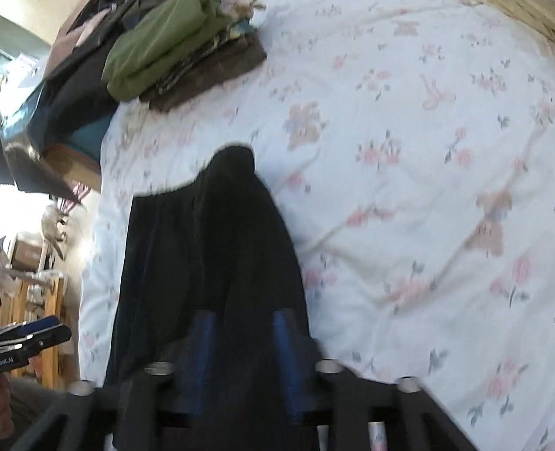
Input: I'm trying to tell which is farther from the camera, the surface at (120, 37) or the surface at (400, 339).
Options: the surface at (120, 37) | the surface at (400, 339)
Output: the surface at (120, 37)
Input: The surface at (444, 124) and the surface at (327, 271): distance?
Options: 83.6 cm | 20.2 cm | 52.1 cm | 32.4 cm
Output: 20.2 cm
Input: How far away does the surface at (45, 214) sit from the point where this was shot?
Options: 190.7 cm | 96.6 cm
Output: 190.7 cm
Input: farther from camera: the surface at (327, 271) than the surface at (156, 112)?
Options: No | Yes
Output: No
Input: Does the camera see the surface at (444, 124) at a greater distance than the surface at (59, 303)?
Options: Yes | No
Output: No
